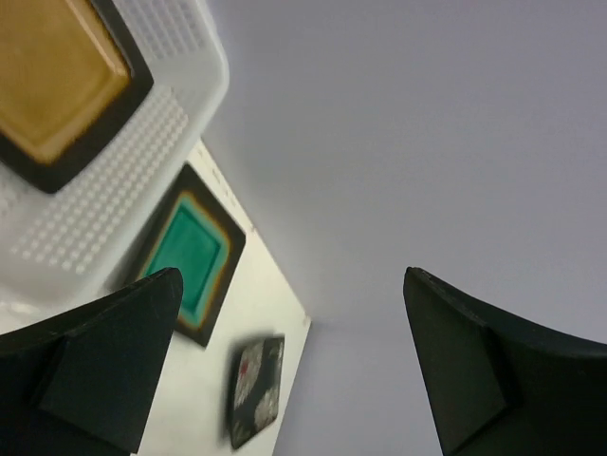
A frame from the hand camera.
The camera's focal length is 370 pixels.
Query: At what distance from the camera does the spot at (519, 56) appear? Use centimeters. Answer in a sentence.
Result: Measured from the camera, the spot at (519, 56) is 35.6 centimeters away.
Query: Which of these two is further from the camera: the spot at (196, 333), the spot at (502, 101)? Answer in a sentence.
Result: Of the spot at (196, 333) and the spot at (502, 101), the more remote from the camera is the spot at (196, 333).
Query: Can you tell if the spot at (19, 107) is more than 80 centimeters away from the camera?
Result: No.
